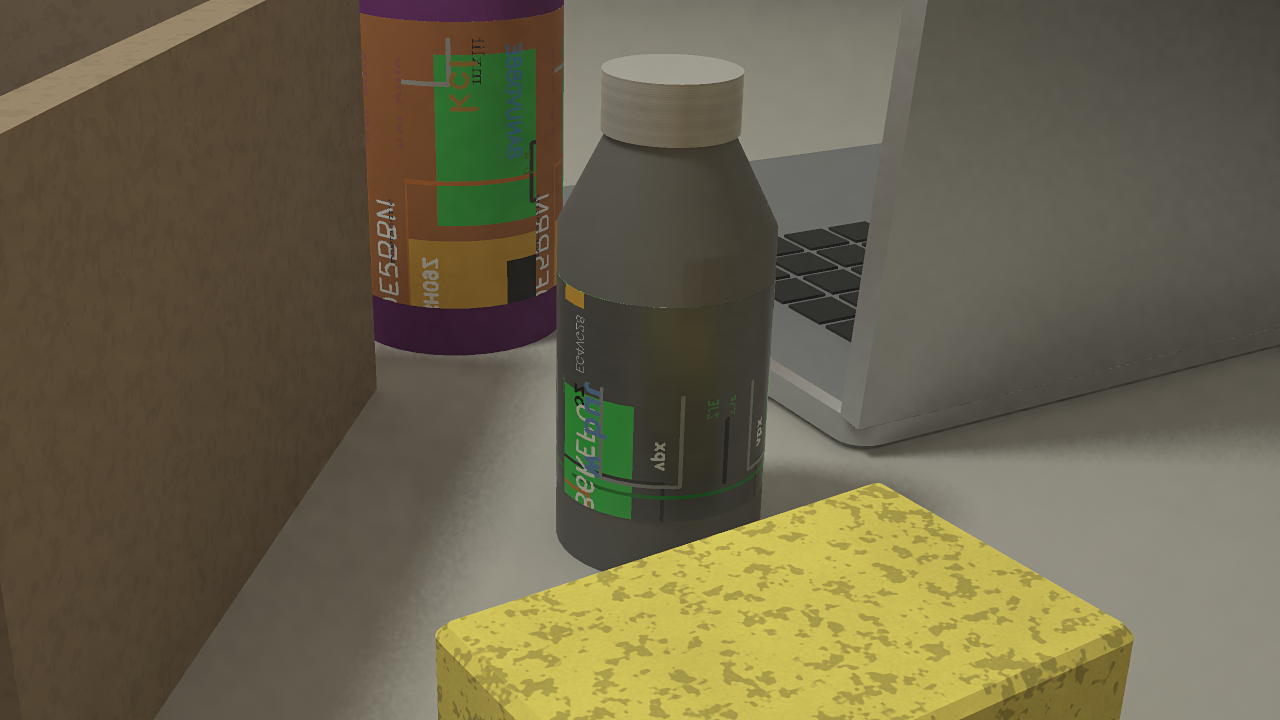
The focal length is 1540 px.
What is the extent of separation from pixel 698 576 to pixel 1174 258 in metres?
0.220

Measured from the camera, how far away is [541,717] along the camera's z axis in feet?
0.778

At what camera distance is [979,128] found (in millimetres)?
372

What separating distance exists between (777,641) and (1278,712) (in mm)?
114

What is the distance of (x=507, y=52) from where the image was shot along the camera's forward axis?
1.408 ft

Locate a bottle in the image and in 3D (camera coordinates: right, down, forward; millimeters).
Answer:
(662,317), at (5, -9, 318)

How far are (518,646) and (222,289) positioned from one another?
10.6 cm

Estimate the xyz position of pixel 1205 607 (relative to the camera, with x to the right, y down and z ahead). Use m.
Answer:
(0.124, 0.054, 0.338)

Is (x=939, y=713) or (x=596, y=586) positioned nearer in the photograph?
(x=939, y=713)

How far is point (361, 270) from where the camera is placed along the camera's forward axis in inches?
16.22

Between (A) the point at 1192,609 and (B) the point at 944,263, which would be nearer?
(A) the point at 1192,609

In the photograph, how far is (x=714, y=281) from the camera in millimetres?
317

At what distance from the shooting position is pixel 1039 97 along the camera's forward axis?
0.377 meters

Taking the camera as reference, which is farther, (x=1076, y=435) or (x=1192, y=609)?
(x=1076, y=435)

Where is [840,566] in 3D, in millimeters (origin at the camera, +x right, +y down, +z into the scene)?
(37, 38, 282)

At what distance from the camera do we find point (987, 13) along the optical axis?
35.7 centimetres

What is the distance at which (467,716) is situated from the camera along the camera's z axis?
10.06 inches

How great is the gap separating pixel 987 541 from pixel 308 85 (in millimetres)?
191
